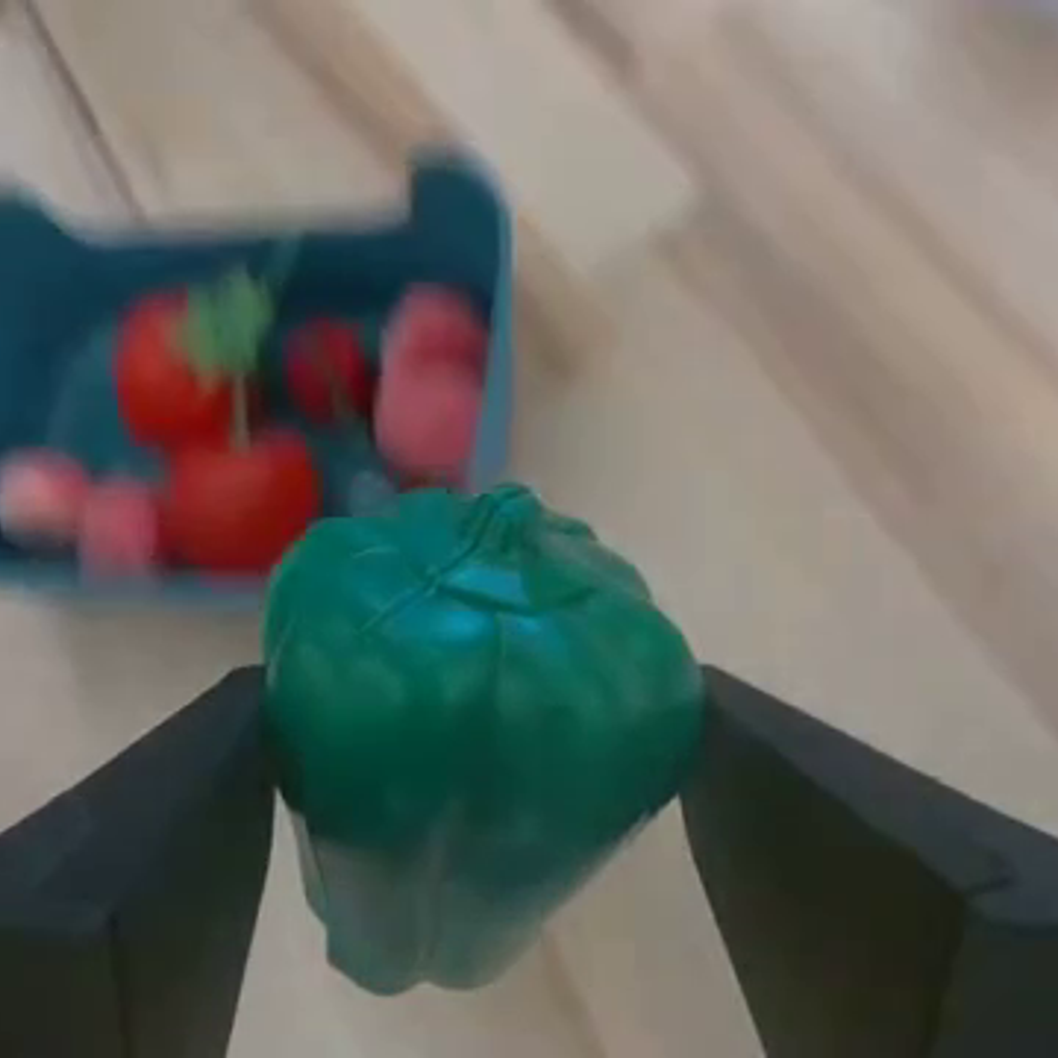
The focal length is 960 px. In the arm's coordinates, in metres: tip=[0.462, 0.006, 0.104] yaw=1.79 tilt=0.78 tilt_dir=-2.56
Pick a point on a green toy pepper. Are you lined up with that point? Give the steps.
Green toy pepper: at (471, 721)
Spot straight below the gripper: (484, 697)
Gap right in the image ≈ 0.005 m
Gap up in the image ≈ -0.007 m
Image right, in the arm's axes = (cos(yaw), sin(yaw)) = (cos(1.79), sin(1.79)) = (-0.217, 0.976)
Image up, in the arm's axes = (-sin(yaw), cos(yaw)) = (-0.976, -0.217)
Move = gap right × image right + gap up × image up = 0.005 × (-0.217, 0.976) + (-0.007) × (-0.976, -0.217) = (0.006, 0.006) m
Target = tip + move = (0.462, 0.006) + (0.006, 0.006) = (0.468, 0.012) m
Distance to move = √(0.006² + 0.006²) = 0.008 m
Lined up (within 0.02 m)? 0.008 < 0.02, so yes
